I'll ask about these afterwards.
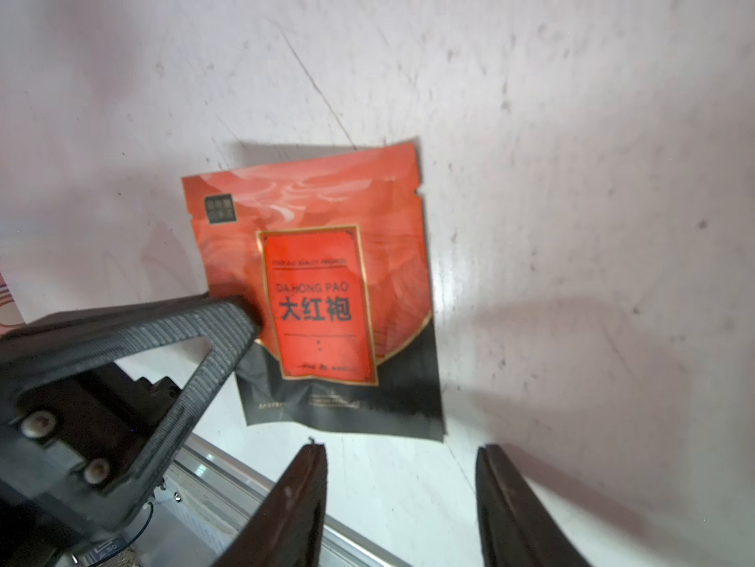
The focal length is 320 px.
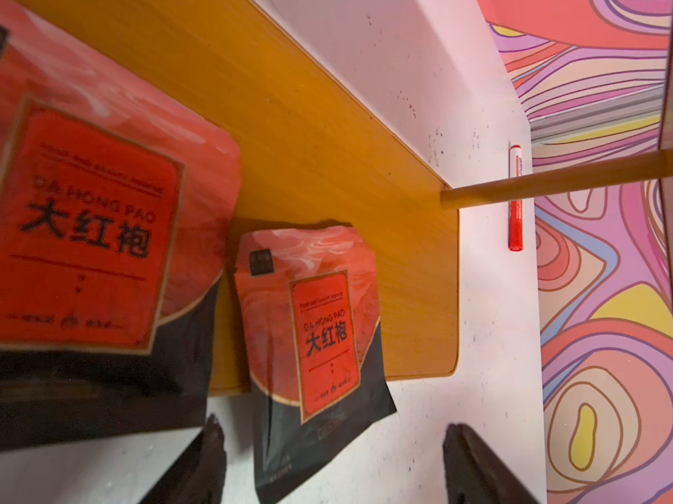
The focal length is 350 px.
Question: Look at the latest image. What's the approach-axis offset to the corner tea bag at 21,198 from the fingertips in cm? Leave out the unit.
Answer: 0.9

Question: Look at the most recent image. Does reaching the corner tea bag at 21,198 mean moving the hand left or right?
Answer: left

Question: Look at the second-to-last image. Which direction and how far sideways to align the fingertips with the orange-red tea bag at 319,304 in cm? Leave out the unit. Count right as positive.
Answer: -3.1

